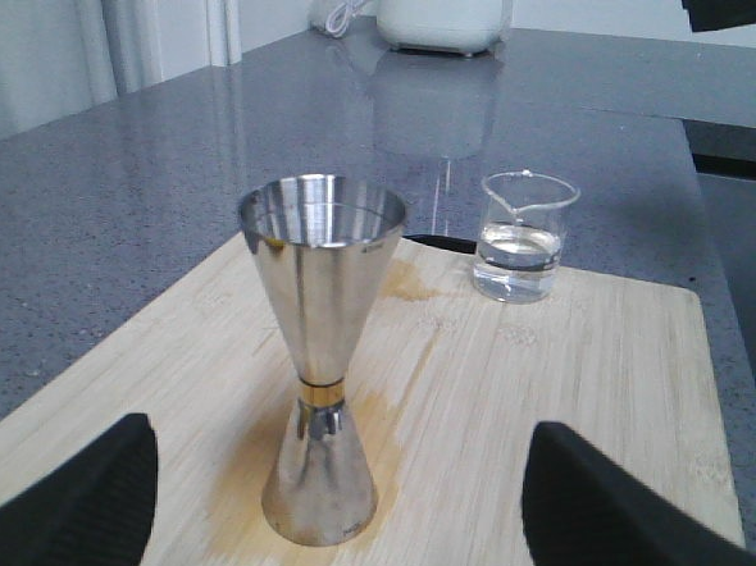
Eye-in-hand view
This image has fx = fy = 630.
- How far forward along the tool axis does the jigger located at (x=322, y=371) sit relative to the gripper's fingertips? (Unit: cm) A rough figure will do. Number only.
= 7
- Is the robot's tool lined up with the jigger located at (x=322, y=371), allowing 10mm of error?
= no
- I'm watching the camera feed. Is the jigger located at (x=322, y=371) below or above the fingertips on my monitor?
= above
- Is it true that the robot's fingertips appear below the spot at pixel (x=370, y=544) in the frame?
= no
